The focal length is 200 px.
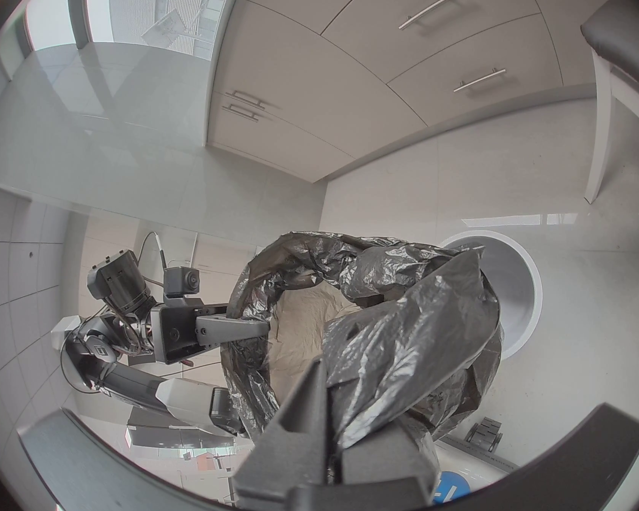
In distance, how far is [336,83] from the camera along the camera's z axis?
1.502 feet

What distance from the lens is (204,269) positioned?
213.4 cm

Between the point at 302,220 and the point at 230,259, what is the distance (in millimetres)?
1511

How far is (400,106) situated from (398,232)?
444 millimetres

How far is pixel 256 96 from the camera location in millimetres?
536

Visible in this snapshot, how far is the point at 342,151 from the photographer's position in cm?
80.5

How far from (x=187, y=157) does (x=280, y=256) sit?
97.8cm

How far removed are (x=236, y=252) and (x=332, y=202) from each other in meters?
1.62

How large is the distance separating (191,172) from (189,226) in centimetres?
26.3

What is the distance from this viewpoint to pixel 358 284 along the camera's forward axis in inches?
5.24

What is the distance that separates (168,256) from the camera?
2.05m

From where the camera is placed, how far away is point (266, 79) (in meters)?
0.47

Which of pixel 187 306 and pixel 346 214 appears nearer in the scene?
pixel 187 306

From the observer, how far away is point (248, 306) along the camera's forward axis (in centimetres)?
17.7

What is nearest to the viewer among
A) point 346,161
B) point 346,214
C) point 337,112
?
point 337,112

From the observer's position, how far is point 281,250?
19.4 centimetres

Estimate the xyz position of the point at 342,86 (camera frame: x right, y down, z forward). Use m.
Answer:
(0.063, -0.496, 0.464)

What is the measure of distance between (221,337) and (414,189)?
2.515 ft

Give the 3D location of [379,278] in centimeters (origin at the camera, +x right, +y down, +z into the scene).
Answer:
(3.5, 1.4, 11.3)

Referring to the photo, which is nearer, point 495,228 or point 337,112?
point 495,228

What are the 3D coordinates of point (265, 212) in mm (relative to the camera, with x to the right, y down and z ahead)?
(-295, -232, 1044)

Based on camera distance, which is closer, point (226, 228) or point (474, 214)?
point (474, 214)

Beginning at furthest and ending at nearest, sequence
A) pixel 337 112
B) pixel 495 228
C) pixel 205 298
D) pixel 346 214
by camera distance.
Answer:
pixel 205 298
pixel 346 214
pixel 337 112
pixel 495 228
